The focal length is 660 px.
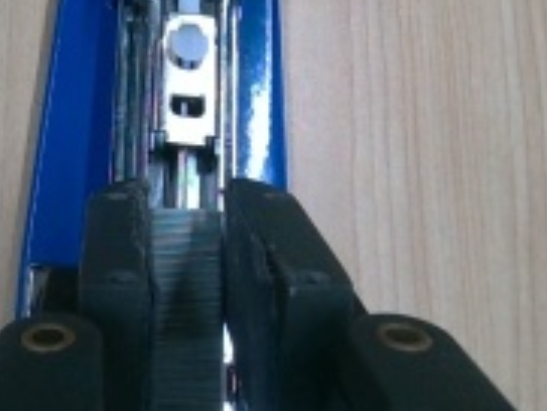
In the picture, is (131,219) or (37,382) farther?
(131,219)

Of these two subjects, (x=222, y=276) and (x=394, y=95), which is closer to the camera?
(x=222, y=276)

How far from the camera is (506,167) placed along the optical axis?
0.578 ft

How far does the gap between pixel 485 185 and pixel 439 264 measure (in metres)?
0.023

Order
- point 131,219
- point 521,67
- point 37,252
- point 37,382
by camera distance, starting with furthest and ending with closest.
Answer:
1. point 521,67
2. point 37,252
3. point 131,219
4. point 37,382

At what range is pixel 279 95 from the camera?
15.0cm

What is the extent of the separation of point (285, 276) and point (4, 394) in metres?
0.033

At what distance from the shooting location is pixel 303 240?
0.085 metres

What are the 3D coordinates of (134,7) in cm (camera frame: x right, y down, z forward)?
(-2.7, -3.9, 12.7)

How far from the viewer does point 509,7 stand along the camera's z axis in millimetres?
185

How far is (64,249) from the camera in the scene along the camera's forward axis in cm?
12.7

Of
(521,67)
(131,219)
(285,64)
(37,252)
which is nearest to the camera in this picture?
(131,219)

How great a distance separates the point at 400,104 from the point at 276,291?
4.06 inches

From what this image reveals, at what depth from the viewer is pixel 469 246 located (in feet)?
0.555

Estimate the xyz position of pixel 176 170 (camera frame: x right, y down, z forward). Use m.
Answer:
(-0.015, -0.005, 0.097)

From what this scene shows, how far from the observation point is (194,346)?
93 mm

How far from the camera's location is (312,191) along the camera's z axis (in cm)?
15.9

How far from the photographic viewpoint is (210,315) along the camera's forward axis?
94 mm

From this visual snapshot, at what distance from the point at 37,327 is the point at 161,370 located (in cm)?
2.6

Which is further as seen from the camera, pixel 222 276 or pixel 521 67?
pixel 521 67

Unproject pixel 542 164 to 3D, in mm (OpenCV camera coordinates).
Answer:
(65, -10, 180)

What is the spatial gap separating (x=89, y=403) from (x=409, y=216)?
117mm
